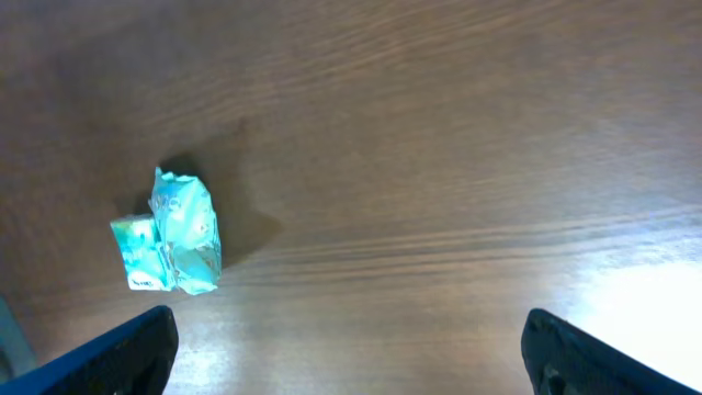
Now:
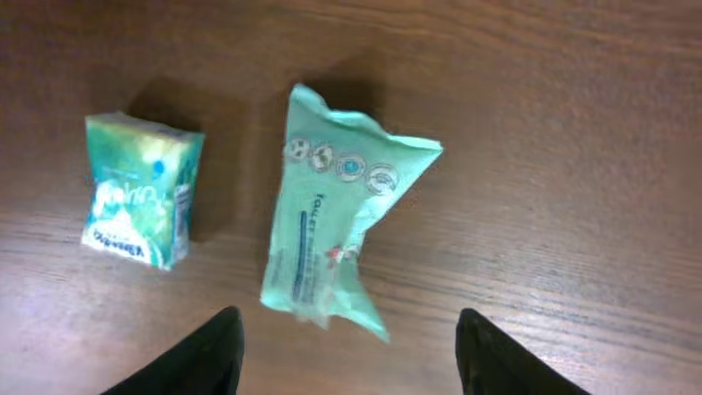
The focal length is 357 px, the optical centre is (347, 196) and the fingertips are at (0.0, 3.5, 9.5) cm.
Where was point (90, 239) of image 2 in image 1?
[132, 284]
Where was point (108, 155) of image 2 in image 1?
[122, 238]
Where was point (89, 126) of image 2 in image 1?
[112, 227]
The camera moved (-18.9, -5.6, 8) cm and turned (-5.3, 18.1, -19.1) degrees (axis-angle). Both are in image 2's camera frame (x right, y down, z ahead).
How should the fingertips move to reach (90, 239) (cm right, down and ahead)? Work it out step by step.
In image 1: (132, 284)
Lens distortion: small
Corrected for the turn = (132, 284) rotated by (5.3, -18.1, 19.1) degrees = (-79, 152)
Shift in x = -79 - 90 = -169 px
Pixels from centre = -79 - 347 = -426 px
Depth = (focal length · move right - pixels from centre · move ahead) / shift = (357 · (-18.9) - (-426) · 8) / (-169) = (-6747.3 - (-3408)) / (-169) = -3339.3 / (-169) = 19.8 cm
Right of the camera = (x - centre x) · depth / focal length = (90 - 347) · 19.8 / 357 = -14.3 cm
Down from the camera = (y - centre y) · depth / focal length = (239 - 196) · 19.8 / 357 = 2.4 cm
Offset = (right, down, depth) - fingertips = (-14.3, 2.4, 19.8) - (0.0, 3.5, 9.5) = (-14.3, -1.1, 10.3) cm
Would closing now pinch that exact spot? no
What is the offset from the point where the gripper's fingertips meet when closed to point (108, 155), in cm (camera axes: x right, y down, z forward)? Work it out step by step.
In image 1: (122, 238)
Lens distortion: small
Corrected for the turn = (122, 238) rotated by (5.3, -18.1, 19.1) degrees = (-79, 90)
Shift in x = -79 - 108 = -187 px
Pixels from centre = -79 - 347 = -426 px
Depth = (focal length · move right - pixels from centre · move ahead) / shift = (357 · (-18.9) - (-426) · 8) / (-187) = (-6747.3 - (-3408)) / (-187) = -3339.3 / (-187) = 17.9 cm
Right of the camera ≈ -12.2 cm
Down from the camera ≈ -2.1 cm
Offset = (right, down, depth) - fingertips = (-12.2, -2.1, 17.9) - (0.0, 3.5, 9.5) = (-12.2, -5.6, 8.4) cm
Would closing now pinch that exact spot? no
